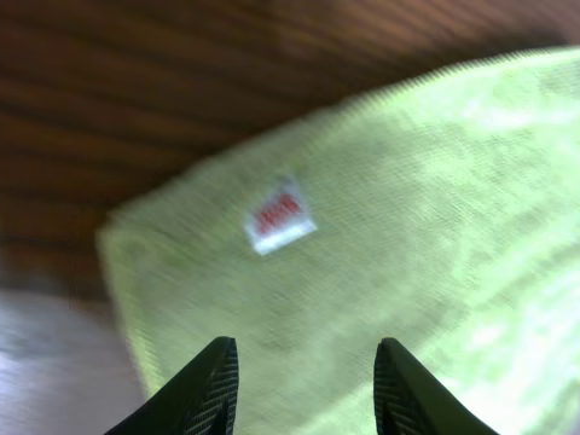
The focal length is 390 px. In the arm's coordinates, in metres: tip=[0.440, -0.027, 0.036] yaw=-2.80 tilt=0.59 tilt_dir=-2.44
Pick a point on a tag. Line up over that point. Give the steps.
Tag: pixel (280, 218)
Going straight down, the gripper lands at: (227, 287)
Offset right in the image: about 0.020 m
Offset up in the image: about 0.021 m
Image right, in the arm's axes = (cos(yaw), sin(yaw)) = (cos(-2.80), sin(-2.80)) = (-0.942, -0.335)
Image up, in the arm's axes = (-sin(yaw), cos(yaw)) = (0.335, -0.942)
Move = offset right * image right + offset up * image up = 0.020 * (-0.942, -0.335) + 0.021 * (0.335, -0.942) = (-0.012, -0.026) m
Target = tip + move = (0.440, -0.027) + (-0.012, -0.026) = (0.428, -0.053) m
Length of the move = sqrt((-0.012)^2 + (-0.026)^2) = 0.029 m
Lined up before moving (within 0.02 m)? 0.029 >= 0.02, so no
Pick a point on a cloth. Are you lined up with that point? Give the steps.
Cloth: pixel (421, 242)
Going straight down, the gripper lands at: (227, 287)
Offset right in the image: about 0.090 m
Offset up in the image: about 0.002 m
Image right, in the arm's axes = (cos(yaw), sin(yaw)) = (cos(-2.80), sin(-2.80)) = (-0.942, -0.335)
Image up, in the arm's axes = (-sin(yaw), cos(yaw)) = (0.335, -0.942)
Move = offset right * image right + offset up * image up = 0.090 * (-0.942, -0.335) + 0.002 * (0.335, -0.942) = (-0.084, -0.032) m
Target = tip + move = (0.440, -0.027) + (-0.084, -0.032) = (0.356, -0.059) m
Length of the move = sqrt((-0.084)^2 + (-0.032)^2) = 0.090 m
Lined up (within 0.02 m)? 0.090 >= 0.02, so no
